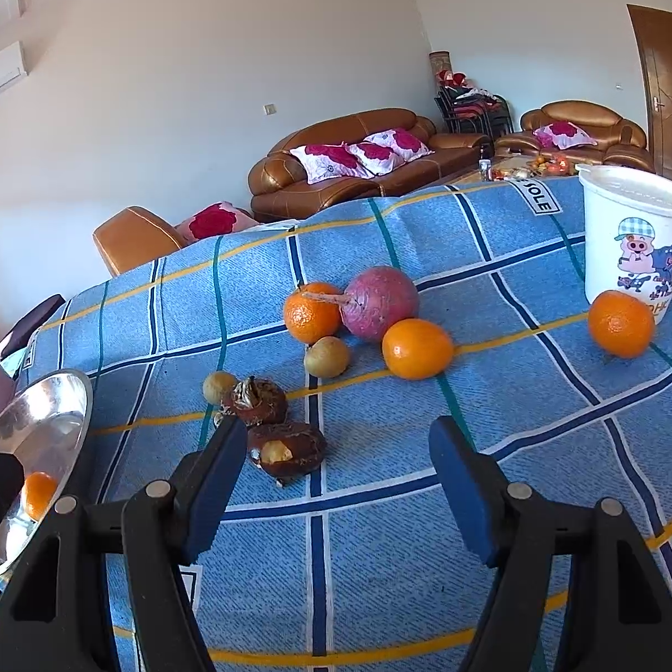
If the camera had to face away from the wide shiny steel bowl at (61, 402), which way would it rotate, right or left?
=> Right
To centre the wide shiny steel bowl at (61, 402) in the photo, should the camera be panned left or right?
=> Left
